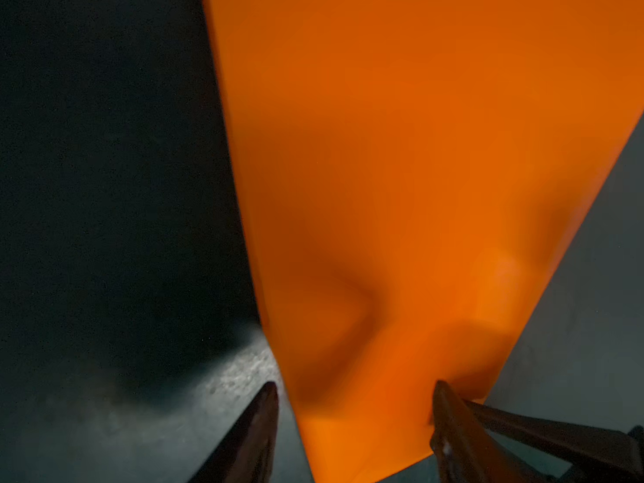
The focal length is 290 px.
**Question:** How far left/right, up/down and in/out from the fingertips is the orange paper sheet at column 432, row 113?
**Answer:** 0.028m right, 0.078m up and 0.047m forward.

